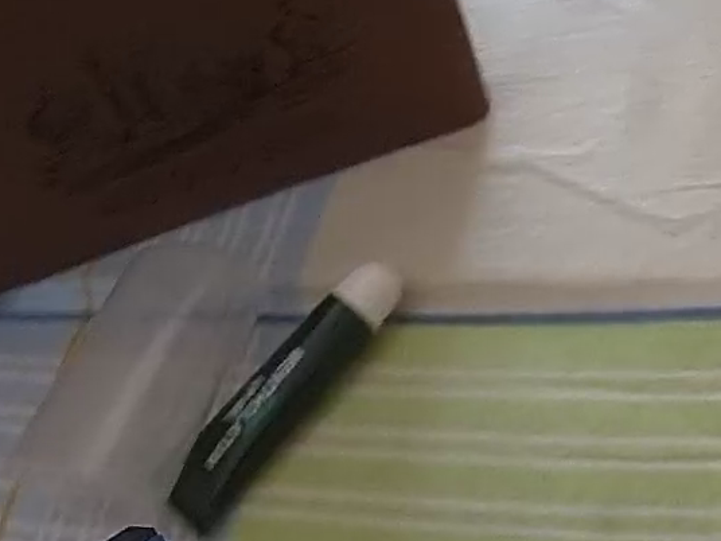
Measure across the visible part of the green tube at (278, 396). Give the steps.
Real span ≈ 8.3 cm
Edge pixels: (178, 515), (387, 269)
Apparent span = √((387 − 178)² + (515 − 269)²) = 323 px
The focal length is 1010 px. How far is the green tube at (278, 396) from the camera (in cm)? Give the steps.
Depth = focal length × real span ÷ apparent span = 1010 × 8.3 ÷ 323 = 26.0 cm
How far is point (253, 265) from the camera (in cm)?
28.5
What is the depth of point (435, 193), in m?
0.285
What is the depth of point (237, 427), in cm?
24.4
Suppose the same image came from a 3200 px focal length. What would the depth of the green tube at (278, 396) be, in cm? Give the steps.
Depth = focal length × real span ÷ apparent span = 3200 × 8.3 ÷ 323 = 82.2 cm
